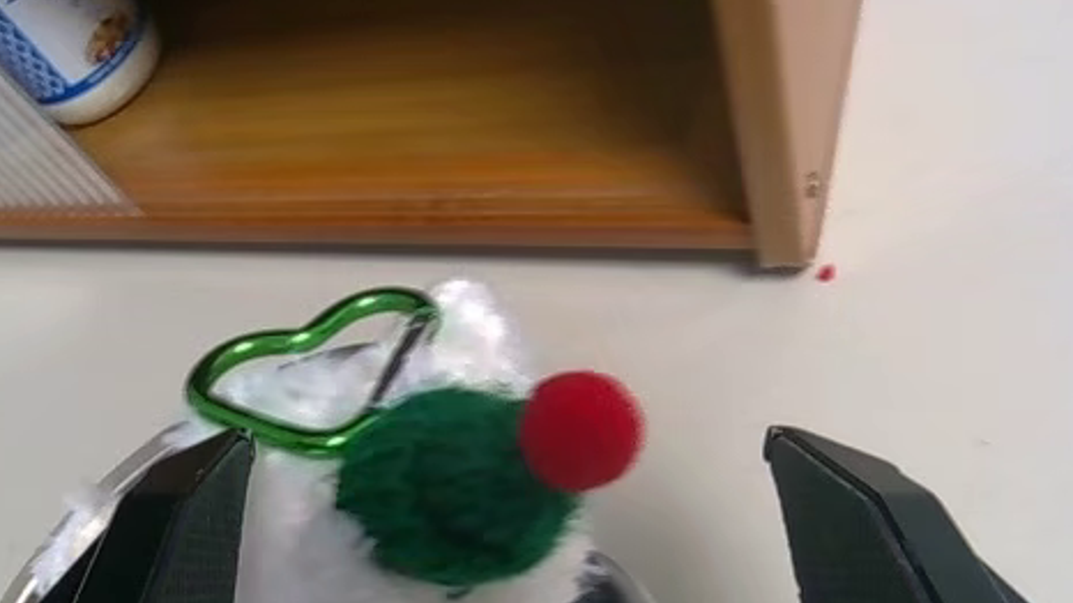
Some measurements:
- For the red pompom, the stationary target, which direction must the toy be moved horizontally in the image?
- right
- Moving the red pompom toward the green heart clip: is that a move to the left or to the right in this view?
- left
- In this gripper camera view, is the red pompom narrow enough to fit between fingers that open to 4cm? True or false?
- true
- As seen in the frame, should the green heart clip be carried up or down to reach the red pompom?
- down
